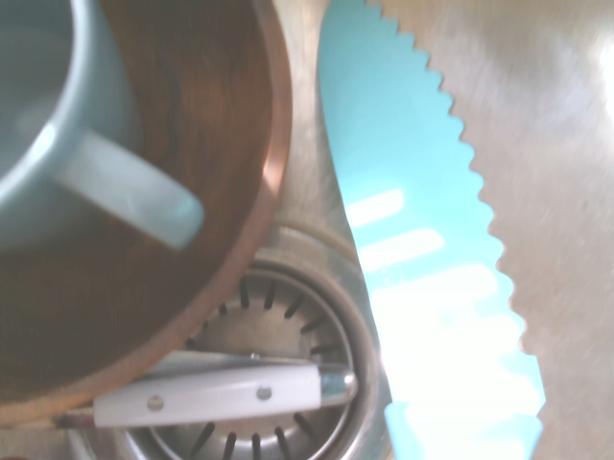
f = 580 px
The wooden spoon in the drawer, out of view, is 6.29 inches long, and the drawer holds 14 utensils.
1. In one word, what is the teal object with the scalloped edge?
Knife
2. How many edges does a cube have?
A cube has 12 edges.
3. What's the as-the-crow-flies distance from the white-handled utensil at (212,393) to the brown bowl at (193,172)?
roughly 2.9 in
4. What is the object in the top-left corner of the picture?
A grey-blue mug
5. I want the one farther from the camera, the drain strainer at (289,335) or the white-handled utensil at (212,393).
the drain strainer
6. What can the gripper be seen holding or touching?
Nothing that can be seen
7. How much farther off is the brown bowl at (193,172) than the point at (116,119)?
roughly 2.1 in
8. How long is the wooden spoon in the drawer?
The wooden spoon is 6.29 inches long.
